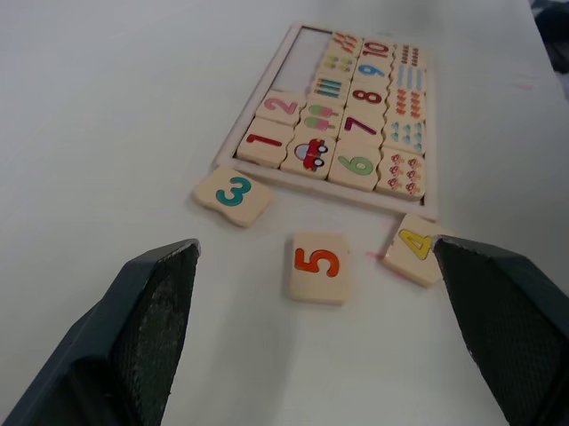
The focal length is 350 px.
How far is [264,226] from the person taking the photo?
7.03 inches

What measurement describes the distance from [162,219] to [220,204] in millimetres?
30

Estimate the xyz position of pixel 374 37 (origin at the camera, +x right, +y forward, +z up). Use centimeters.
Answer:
(8.2, 31.4, 15.9)

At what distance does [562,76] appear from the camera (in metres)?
0.306

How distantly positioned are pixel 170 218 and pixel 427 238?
0.430 ft

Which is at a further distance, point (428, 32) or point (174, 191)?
point (428, 32)

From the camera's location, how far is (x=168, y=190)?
0.186 m

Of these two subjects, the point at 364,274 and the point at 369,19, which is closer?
the point at 364,274

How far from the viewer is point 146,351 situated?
0.220 ft

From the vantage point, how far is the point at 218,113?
0.229m

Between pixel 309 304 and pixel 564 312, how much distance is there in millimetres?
105

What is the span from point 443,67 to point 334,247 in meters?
0.218

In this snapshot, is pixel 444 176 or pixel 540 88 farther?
pixel 540 88

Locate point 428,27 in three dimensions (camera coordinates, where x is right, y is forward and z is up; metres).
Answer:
(0.143, 0.341, 0.183)

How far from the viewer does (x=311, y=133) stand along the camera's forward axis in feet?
0.721

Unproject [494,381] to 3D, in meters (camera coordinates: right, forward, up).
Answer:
(0.046, 0.075, -0.036)

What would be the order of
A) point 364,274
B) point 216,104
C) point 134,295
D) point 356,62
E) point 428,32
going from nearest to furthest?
point 134,295 < point 364,274 < point 216,104 < point 356,62 < point 428,32

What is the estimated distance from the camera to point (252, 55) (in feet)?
0.908

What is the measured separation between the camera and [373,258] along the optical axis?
17.4 centimetres

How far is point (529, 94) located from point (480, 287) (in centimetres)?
28.1

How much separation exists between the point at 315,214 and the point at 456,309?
0.341 feet

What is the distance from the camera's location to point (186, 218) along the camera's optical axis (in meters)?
0.177

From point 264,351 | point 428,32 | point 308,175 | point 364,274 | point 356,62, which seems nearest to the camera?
point 264,351
